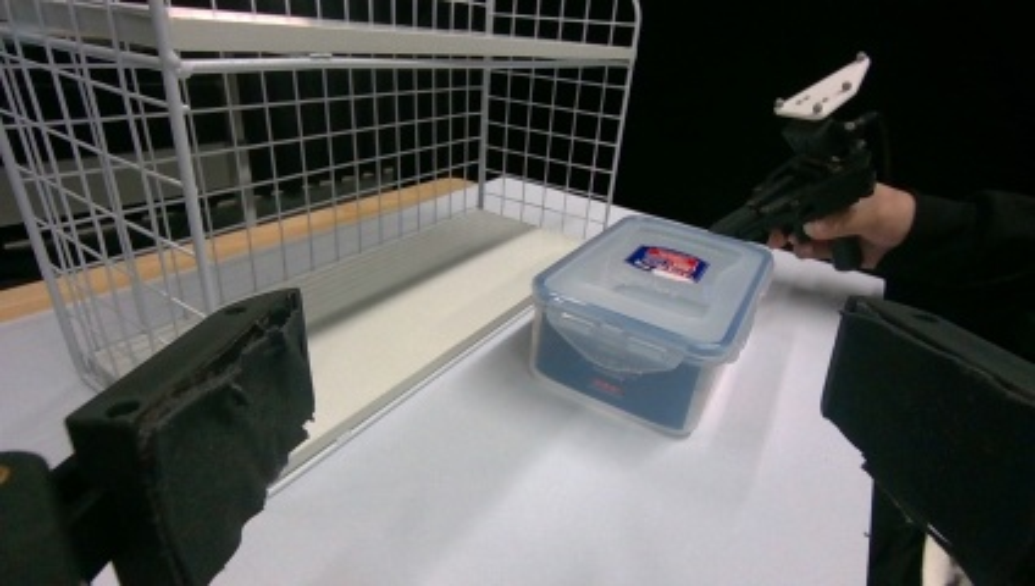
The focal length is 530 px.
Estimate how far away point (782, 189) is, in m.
0.448
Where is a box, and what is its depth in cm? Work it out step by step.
Pixel: (645, 318)
Edge pixels: (539, 274), (740, 350)
Span in pixels = √((740 − 539)² + (350 − 274)²) = 215 px
Actual span ≈ 12.4 cm
Distance from the camera = focal length × actual span ÷ span in pixels = 530 × 12.4 ÷ 215 = 30.6 cm
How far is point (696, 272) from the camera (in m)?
0.364
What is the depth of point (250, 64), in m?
0.180
